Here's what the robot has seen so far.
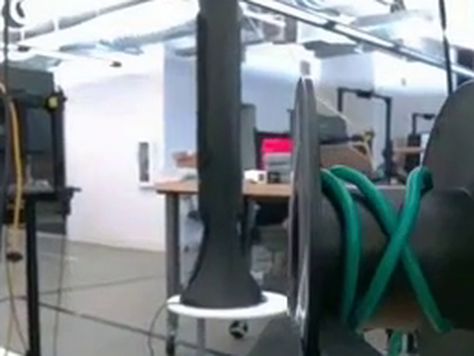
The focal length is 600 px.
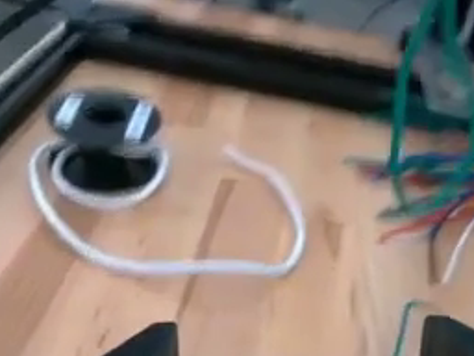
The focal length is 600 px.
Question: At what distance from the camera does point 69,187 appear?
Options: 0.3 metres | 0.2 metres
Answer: 0.3 metres

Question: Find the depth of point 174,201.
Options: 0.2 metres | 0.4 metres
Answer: 0.4 metres

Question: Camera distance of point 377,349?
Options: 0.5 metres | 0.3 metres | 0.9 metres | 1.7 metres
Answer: 0.3 metres

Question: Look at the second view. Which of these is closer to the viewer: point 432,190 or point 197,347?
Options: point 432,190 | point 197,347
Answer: point 197,347

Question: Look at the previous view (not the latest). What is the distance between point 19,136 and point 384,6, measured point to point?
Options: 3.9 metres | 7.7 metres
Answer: 3.9 metres

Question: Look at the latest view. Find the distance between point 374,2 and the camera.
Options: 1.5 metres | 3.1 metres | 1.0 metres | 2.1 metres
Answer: 3.1 metres

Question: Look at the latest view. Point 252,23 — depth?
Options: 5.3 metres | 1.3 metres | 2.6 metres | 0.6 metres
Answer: 0.6 metres

